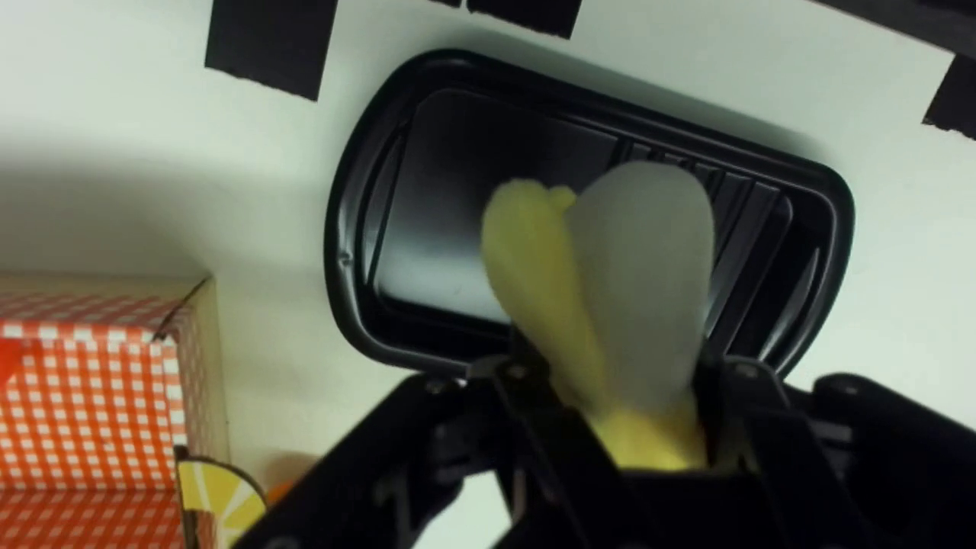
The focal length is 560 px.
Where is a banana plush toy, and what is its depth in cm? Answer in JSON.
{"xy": [598, 258], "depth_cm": 14.0}
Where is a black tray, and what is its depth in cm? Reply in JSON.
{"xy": [473, 123], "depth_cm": 26.3}
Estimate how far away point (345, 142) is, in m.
0.265
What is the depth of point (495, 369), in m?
0.128
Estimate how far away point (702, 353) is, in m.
0.139
